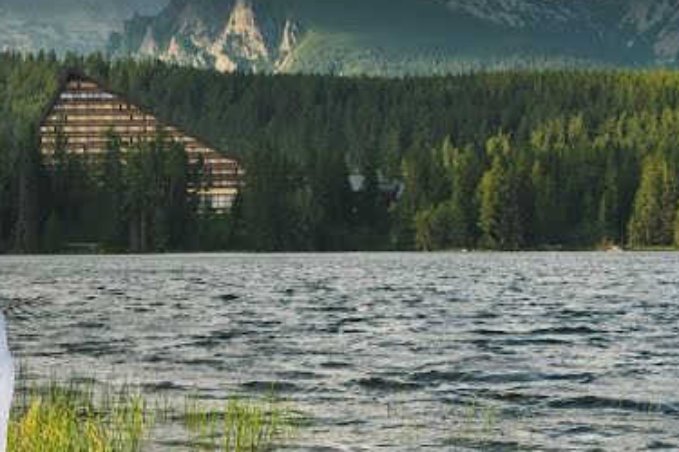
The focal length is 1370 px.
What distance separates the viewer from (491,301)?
67254mm

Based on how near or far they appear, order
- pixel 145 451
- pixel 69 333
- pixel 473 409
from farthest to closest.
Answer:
pixel 69 333 > pixel 473 409 > pixel 145 451

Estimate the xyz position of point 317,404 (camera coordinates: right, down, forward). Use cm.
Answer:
(-42, 342, 2618)

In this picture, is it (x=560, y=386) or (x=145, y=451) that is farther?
(x=560, y=386)

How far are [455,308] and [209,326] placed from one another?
52.0ft

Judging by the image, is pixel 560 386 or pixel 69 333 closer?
pixel 560 386

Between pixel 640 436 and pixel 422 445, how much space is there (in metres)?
4.14

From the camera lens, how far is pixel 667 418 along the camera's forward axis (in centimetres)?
2574

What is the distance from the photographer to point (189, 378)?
29846 mm

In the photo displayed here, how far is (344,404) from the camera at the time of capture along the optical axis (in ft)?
86.7

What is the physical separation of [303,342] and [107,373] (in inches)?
444

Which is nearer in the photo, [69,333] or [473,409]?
[473,409]

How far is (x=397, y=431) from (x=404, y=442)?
1205 mm

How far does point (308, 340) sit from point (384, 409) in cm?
1566

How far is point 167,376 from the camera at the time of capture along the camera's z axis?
98.7ft

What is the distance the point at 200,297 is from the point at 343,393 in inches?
1619

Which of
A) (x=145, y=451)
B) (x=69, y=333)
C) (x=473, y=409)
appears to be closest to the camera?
(x=145, y=451)

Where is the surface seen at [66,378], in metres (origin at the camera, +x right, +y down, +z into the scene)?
(-5.75, 3.22, 28.46)

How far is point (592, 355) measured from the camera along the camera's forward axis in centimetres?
3794

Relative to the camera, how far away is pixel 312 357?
35950 mm

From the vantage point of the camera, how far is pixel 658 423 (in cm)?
2499

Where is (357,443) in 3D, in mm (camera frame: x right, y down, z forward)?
(283, 3421, 21409)

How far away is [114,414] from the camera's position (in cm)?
2182
